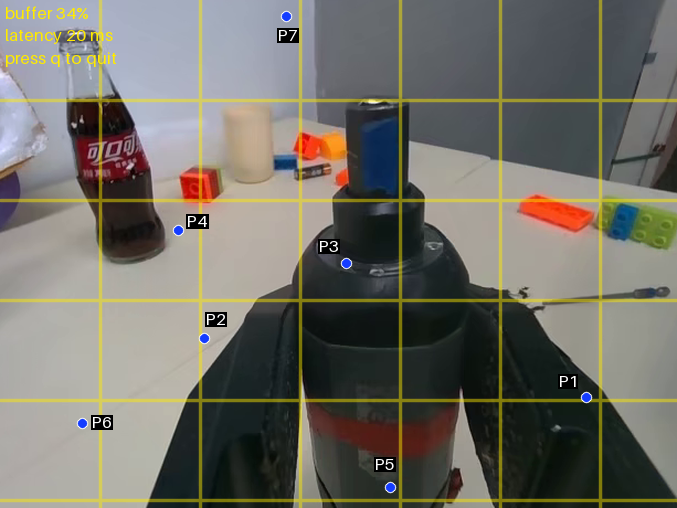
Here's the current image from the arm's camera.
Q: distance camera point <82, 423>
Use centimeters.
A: 23.3
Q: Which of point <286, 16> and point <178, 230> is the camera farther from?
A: point <286, 16>
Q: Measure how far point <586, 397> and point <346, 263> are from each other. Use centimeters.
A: 4.2
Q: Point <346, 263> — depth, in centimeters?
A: 7.7
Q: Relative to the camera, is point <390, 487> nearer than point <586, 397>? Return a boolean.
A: False
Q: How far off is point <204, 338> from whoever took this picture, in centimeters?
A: 29.6
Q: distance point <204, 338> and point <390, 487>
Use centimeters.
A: 23.2
